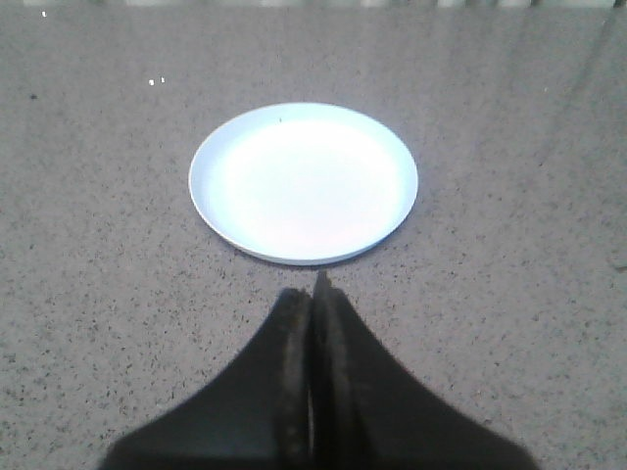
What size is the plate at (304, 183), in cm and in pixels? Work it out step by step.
Physical size: about 18.2 cm
Edges: (189, 184), (417, 184)
Apparent size = 417 - 189 = 228 px
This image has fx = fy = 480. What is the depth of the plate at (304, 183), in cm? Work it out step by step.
Depth = focal length * physical size / apparent size = 480 * 18.2 / 228 = 38.3 cm
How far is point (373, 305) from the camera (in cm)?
33.2
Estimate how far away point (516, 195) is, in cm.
40.4
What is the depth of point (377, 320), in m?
0.323
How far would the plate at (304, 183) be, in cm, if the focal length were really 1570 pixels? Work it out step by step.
Depth = focal length * physical size / apparent size = 1570 * 18.2 / 228 = 125.3 cm
